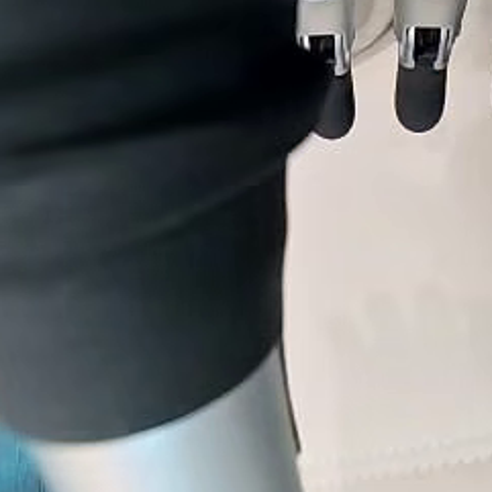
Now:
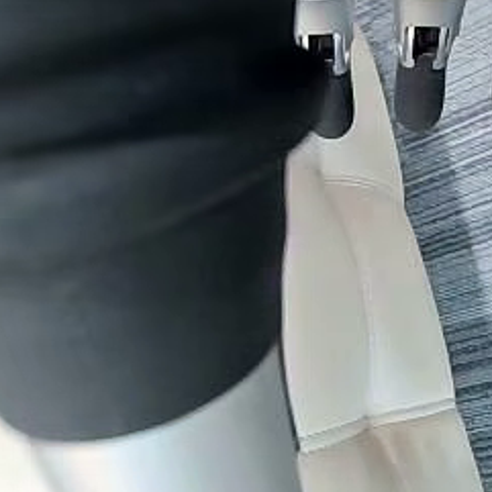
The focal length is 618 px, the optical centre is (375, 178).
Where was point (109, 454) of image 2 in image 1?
on the gripper
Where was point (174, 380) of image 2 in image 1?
on the gripper
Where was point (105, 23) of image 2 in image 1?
on the gripper
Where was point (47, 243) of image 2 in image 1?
on the gripper
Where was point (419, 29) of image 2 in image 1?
on the gripper
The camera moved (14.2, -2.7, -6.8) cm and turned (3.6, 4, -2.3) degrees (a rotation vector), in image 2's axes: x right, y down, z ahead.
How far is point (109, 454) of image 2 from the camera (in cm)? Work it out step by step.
Same point in image 1: it moves with the camera, so can't triangulate
Depth: about 6.3 cm
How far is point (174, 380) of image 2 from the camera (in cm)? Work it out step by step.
Same point in image 1: it moves with the camera, so can't triangulate
Depth: about 6.2 cm
